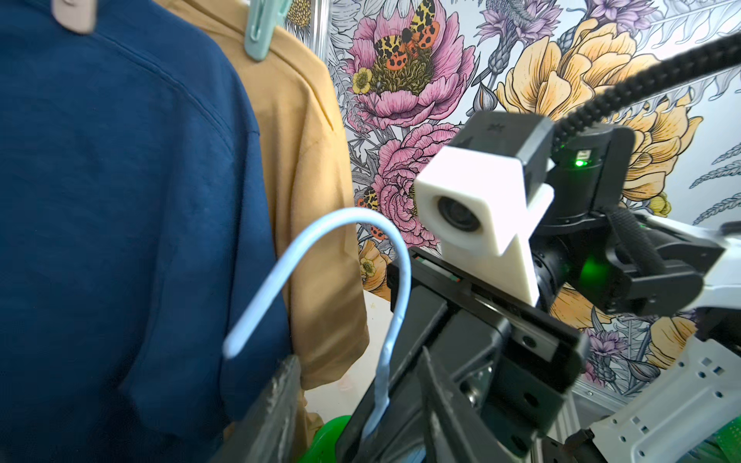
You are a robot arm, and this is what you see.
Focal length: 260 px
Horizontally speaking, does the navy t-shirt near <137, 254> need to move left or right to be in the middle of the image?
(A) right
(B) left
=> A
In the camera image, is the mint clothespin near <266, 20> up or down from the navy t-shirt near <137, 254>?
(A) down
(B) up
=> B
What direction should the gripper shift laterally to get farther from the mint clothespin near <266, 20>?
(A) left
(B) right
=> B
